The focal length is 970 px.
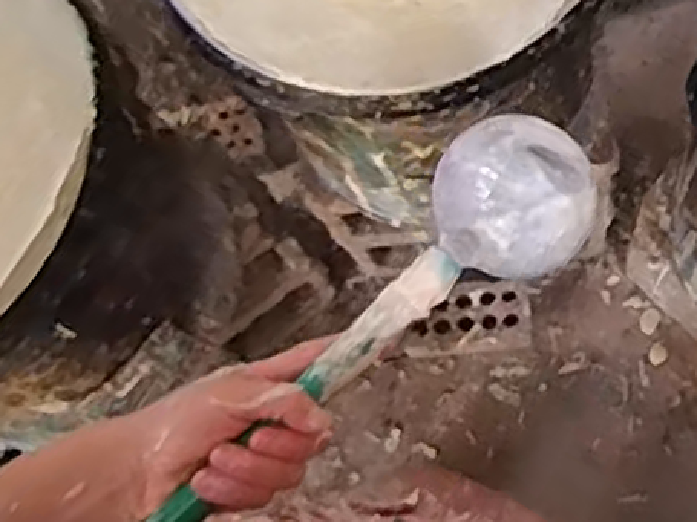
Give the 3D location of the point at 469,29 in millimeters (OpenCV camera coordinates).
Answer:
(95, -177, 722)

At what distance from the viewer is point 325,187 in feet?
3.659

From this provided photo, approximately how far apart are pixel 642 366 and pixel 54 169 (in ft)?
3.230

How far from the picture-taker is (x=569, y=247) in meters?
0.559

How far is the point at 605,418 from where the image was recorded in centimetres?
142.8

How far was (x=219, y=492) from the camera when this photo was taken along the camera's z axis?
521 mm

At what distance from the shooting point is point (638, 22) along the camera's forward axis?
62.92 inches

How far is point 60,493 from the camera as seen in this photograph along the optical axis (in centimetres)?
51.9

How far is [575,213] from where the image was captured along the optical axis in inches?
21.69

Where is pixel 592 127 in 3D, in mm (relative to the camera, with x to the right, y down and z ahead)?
(284, -154, 1077)

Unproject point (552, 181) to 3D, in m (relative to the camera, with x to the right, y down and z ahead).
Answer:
(0.124, -0.048, 0.565)

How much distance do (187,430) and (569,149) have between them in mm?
257

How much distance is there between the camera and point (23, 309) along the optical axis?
730mm

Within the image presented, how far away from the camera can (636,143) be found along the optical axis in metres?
1.645

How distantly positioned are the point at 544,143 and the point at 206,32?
318mm
